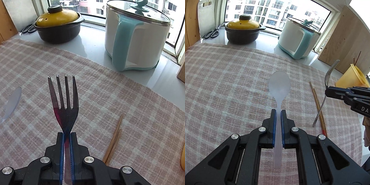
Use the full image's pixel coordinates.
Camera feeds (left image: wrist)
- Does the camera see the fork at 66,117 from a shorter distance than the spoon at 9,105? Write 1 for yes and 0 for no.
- 1
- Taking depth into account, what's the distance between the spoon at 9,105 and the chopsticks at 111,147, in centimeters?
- 24.3 centimeters
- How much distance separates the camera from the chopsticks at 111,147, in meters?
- 0.196 meters
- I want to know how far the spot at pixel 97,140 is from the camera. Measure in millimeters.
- 208 millimeters
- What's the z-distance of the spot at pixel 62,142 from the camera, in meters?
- 0.094 meters
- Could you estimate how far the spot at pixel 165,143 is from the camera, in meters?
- 0.204 meters
